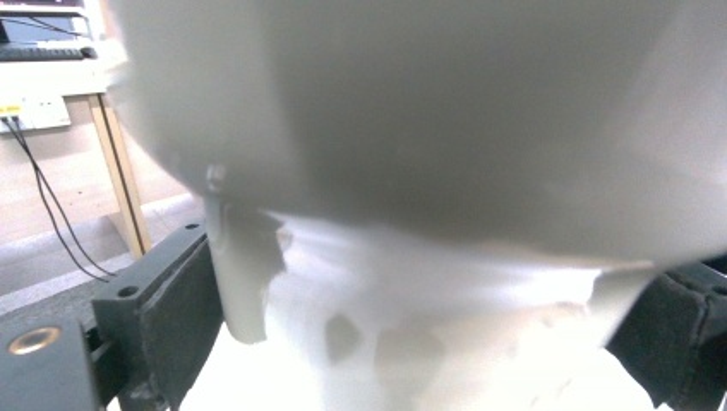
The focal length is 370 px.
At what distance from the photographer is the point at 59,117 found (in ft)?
3.792

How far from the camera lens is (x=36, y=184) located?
1.196 metres

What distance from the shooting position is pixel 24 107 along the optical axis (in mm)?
1088

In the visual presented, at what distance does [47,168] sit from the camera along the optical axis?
119.7 centimetres

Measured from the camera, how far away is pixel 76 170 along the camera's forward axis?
4.129 ft

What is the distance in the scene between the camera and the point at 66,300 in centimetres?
129.7

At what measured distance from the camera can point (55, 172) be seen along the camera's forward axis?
1.218 meters
